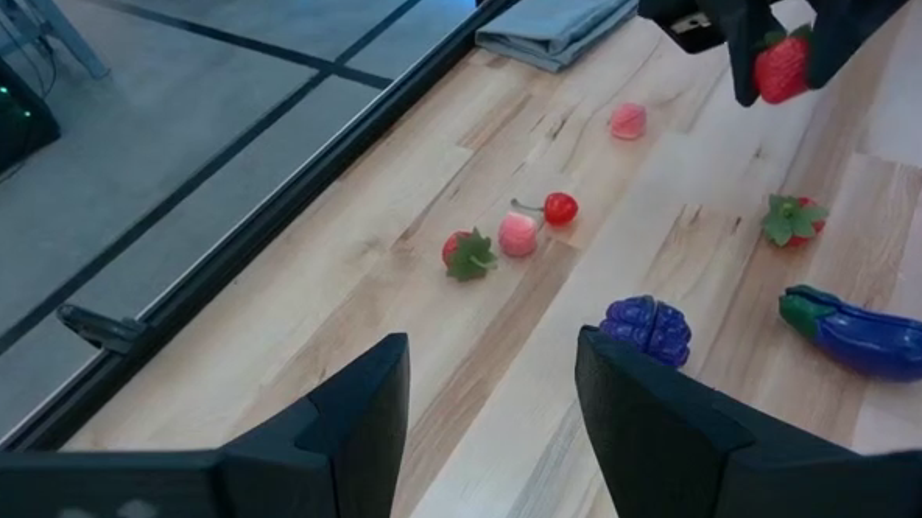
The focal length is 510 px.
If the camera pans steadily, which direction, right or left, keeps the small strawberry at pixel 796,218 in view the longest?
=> Right
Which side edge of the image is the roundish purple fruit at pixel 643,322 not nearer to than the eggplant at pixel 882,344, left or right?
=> Right
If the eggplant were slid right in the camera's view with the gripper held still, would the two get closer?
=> No
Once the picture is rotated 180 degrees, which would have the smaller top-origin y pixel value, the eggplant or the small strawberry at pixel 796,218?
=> The eggplant
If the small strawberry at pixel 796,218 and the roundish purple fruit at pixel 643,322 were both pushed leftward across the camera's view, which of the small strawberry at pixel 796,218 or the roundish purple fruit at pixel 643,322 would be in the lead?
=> The roundish purple fruit
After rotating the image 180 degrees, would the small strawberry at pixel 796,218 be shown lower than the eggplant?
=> Yes
